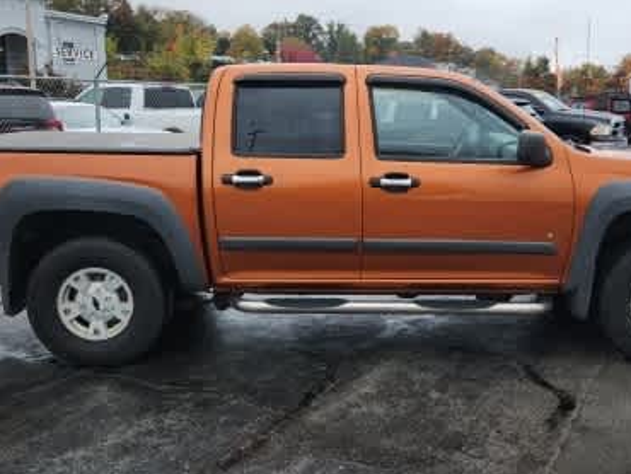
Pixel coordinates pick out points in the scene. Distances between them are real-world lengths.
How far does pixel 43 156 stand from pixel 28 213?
0.37 metres

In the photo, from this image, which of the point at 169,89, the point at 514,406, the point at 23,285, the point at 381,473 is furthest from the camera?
the point at 169,89

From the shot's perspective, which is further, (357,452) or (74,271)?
(74,271)

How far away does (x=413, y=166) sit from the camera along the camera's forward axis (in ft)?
15.2

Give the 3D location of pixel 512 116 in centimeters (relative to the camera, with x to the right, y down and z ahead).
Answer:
(122, -74, 472)

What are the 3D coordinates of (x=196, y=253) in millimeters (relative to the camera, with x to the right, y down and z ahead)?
(-718, 97, 4756)

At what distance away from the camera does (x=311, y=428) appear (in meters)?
4.04

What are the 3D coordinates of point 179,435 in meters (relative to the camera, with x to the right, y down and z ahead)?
(-0.68, 1.01, 4.00)

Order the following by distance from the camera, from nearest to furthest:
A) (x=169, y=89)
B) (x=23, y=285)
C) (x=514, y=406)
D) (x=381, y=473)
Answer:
(x=381, y=473), (x=514, y=406), (x=23, y=285), (x=169, y=89)

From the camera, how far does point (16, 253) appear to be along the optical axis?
4974 mm

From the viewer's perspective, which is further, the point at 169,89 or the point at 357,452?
the point at 169,89

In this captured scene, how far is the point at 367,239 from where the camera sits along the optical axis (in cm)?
472

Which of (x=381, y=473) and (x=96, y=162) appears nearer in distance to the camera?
(x=381, y=473)

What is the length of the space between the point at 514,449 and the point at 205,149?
246cm

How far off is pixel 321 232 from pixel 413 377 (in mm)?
1049

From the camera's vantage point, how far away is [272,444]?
3.87 meters

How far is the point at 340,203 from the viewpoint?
4.65 metres

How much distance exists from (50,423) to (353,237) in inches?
77.7

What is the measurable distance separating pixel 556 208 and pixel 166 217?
236 cm

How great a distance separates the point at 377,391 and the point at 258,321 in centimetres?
169

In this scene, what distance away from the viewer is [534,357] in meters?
5.09

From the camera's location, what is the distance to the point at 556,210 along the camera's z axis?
15.3ft

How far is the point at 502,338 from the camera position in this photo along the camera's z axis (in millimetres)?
5492
